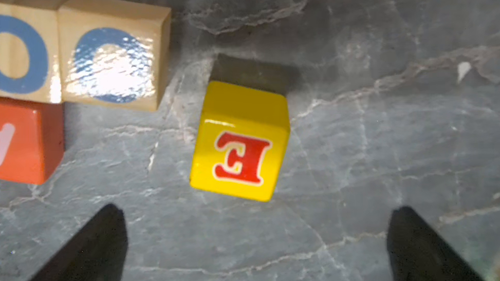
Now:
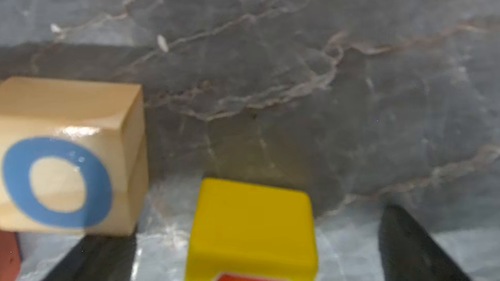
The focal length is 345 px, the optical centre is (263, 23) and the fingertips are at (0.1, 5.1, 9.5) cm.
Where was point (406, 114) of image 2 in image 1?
[355, 36]
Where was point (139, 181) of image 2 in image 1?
[164, 76]
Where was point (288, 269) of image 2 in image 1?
[269, 131]
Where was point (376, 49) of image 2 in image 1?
out of view
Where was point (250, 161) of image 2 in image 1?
[244, 69]
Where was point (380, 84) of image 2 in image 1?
[337, 11]
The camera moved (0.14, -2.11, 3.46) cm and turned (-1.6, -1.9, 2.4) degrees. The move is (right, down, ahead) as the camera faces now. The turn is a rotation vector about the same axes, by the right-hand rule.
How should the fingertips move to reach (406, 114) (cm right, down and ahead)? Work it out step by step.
Match in image 1: (355, 36)
Lens distortion: small
With the camera's turn undone = (355, 36) rotated by (1.6, 1.9, -2.4) degrees = (368, 22)
Parallax in y = 22 − 114 = -92 px
Pixels from centre = 22 − 23 = -1 px
Depth = (focal length × move down − pixels from centre × move ahead) ÷ parallax = (345 × (-2.11) − (-1) × 3.46) ÷ (-92) = (-727.95 − (-3.46)) ÷ (-92) = -724.49 ÷ (-92) = 7.9 cm
Right of the camera ≈ 3.3 cm
Down from the camera ≈ 1.9 cm
From the fingertips = (right, down, depth) − fingertips = (3.3, 1.9, 7.9) − (0.1, 5.1, 9.5) = (3.2, -3.2, -1.6) cm
Between the fingers? no
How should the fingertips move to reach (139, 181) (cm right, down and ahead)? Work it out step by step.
Match in image 1: (164, 76)
Lens distortion: small
With the camera's turn undone = (164, 76) rotated by (1.6, 1.9, -2.4) degrees = (179, 70)
Parallax in y = 70 − 181 = -111 px
Pixels from centre = 70 − 23 = 47 px
Depth = (focal length × move down − pixels from centre × move ahead) ÷ parallax = (345 × (-2.11) − 47 × 3.46) ÷ (-111) = (-727.95 − 162.62) ÷ (-111) = -890.57 ÷ (-111) = 8.0 cm
Right of the camera ≈ -2.9 cm
Down from the camera ≈ 3.4 cm
From the fingertips = (right, down, depth) − fingertips = (-2.9, 3.4, 8.0) − (0.1, 5.1, 9.5) = (-3.0, -1.7, -1.5) cm
Between the fingers? no
